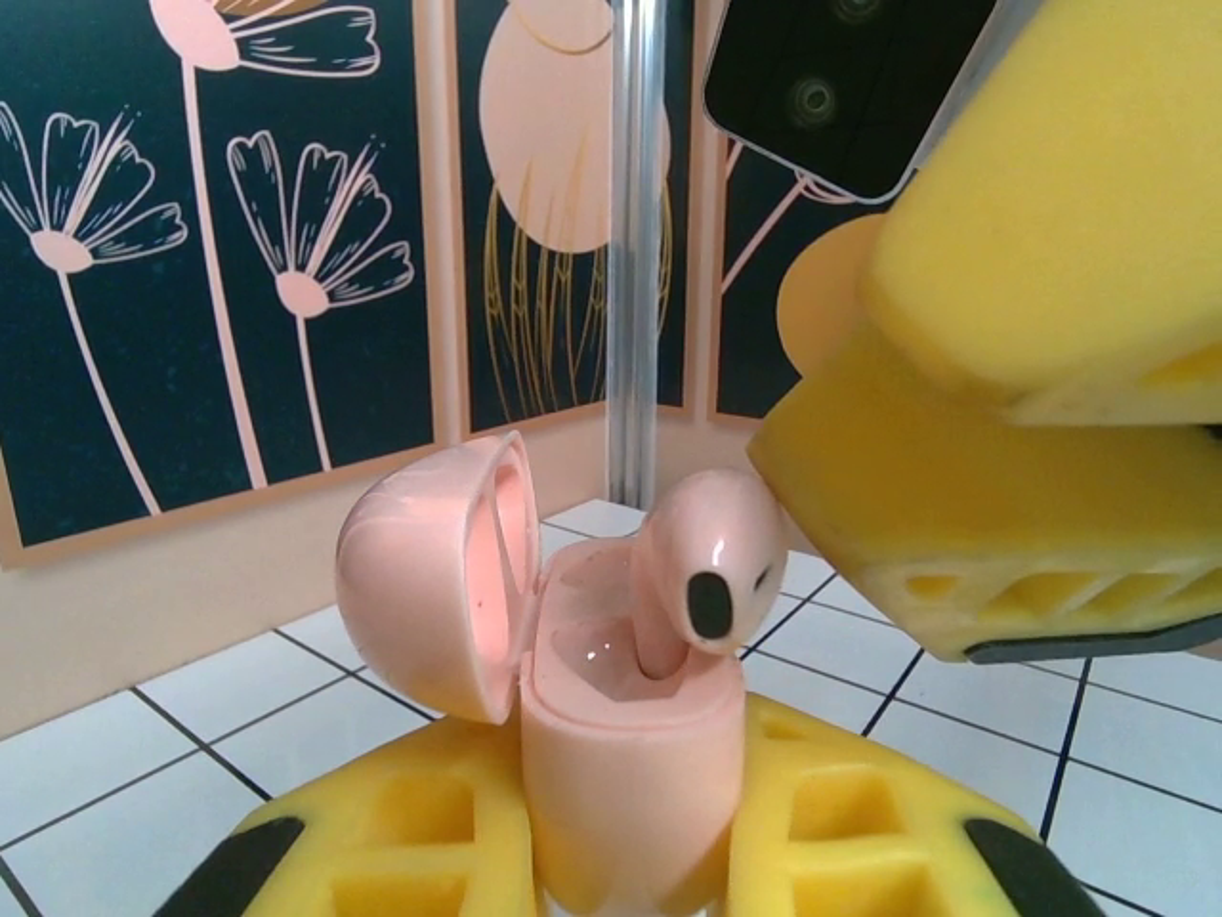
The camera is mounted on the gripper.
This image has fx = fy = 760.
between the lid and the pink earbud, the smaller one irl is the pink earbud.
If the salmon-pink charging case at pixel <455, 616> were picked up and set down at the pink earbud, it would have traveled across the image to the right.
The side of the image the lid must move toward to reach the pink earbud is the right.
